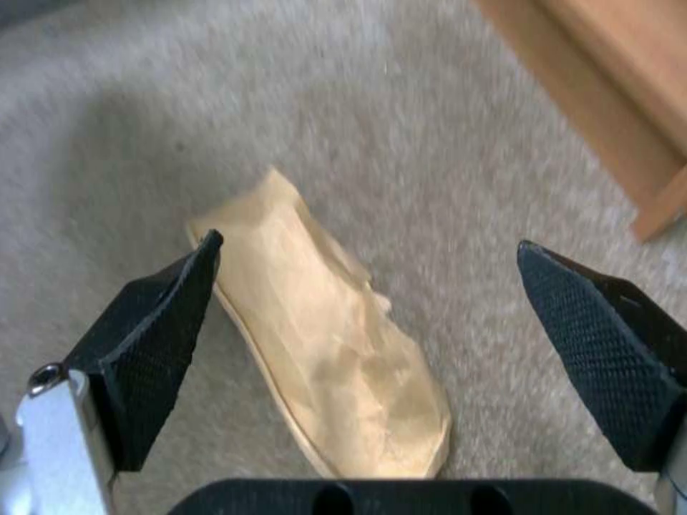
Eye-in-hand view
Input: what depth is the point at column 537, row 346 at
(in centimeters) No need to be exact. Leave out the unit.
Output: 23
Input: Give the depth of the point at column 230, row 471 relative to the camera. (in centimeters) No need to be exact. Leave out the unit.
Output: 22
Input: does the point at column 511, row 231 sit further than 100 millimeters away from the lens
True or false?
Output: True.
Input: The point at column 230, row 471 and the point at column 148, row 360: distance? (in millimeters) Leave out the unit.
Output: 164
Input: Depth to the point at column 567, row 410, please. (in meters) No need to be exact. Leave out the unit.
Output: 0.22
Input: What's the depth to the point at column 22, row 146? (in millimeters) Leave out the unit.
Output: 322
